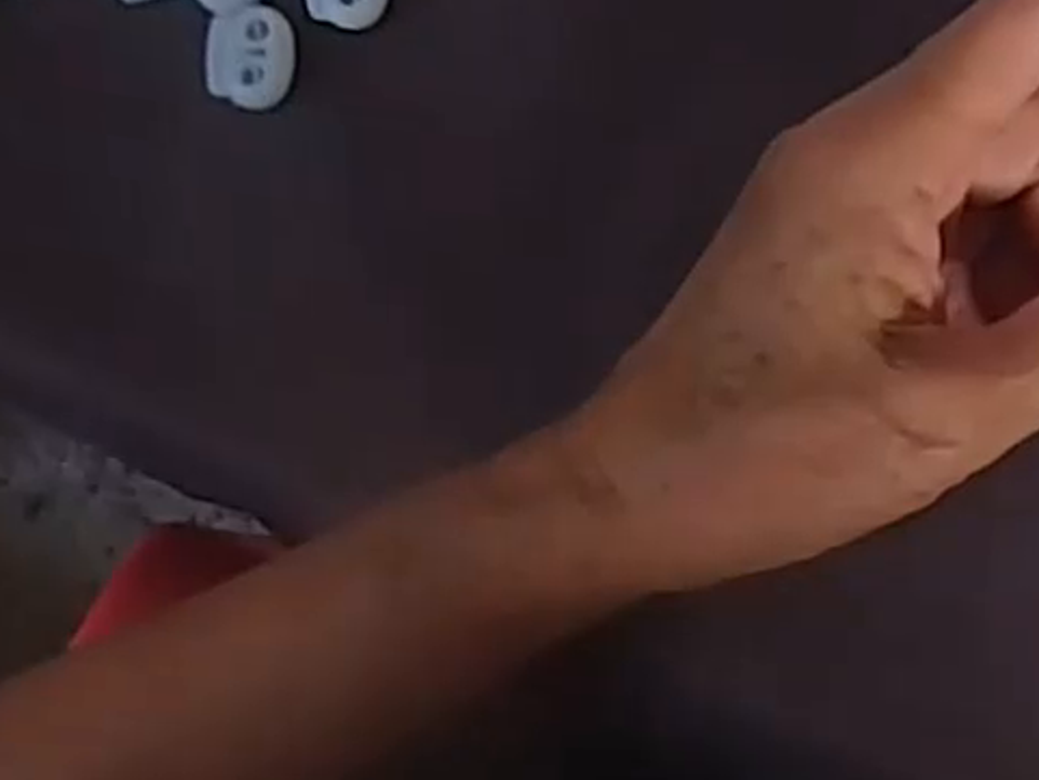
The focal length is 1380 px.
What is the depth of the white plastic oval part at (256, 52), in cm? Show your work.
Endpoints: (254, 5), (254, 113)
Real span ~ 2.4 cm
Span in the image = 113 - 5 = 108 px
Depth = focal length * real span / span in the image = 1380 * 2.4 / 108 = 30.7 cm
